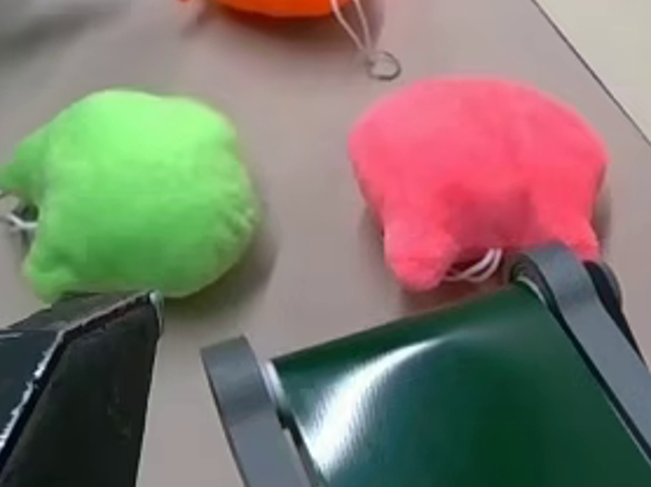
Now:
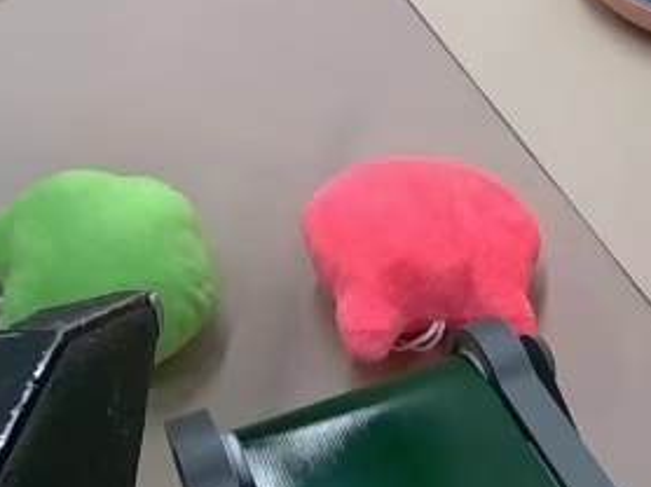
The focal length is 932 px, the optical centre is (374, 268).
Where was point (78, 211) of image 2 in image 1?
[113, 132]
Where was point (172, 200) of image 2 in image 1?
[211, 121]
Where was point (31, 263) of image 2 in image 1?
[67, 185]
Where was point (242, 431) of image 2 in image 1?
[282, 360]
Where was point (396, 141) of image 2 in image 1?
[451, 63]
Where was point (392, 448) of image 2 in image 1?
[442, 380]
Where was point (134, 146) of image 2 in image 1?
[175, 68]
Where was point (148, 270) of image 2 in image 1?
[187, 193]
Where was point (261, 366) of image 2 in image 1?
[305, 296]
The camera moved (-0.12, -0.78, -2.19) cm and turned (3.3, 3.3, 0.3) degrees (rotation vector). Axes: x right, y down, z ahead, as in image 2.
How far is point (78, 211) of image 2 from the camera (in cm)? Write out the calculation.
Match in image 1: (113, 132)
Lens distortion: small
Without the rotation = (113, 132) rotated by (-3.3, -3.3, -0.3) degrees = (55, 186)
Shift in y = 186 − 211 = -25 px
Pixels from centre = 186 − 268 = -82 px
Depth = (focal length × move down − pixels from centre × move ahead) ÷ shift = (932 × (-0.78) − (-82) × (-2.19)) ÷ (-25) = (-726.96 − 179.58) ÷ (-25) = -906.54 ÷ (-25) = 36.3 cm
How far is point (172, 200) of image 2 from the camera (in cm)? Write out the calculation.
Match in image 1: (211, 121)
Lens distortion: small
Without the rotation = (211, 121) rotated by (-3.3, -3.3, -0.3) degrees = (156, 175)
Shift in y = 175 − 200 = -25 px
Pixels from centre = 175 − 268 = -93 px
Depth = (focal length × move down − pixels from centre × move ahead) ÷ shift = (932 × (-0.78) − (-93) × (-2.19)) ÷ (-25) = (-726.96 − 203.67) ÷ (-25) = -930.63 ÷ (-25) = 37.2 cm
